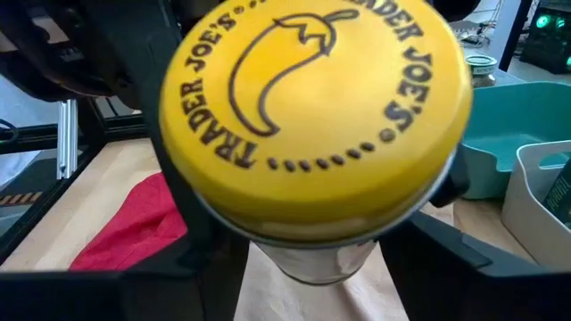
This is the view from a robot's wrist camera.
how far forward along the approach axis is the teal bin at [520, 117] relative to the finger tips
a) 31 millimeters
b) 145 millimeters
c) 312 millimeters
d) 67 millimeters
Answer:
c
Tell me whether the teal bin is left or right of the end effector.
a) left
b) right
Answer:
b
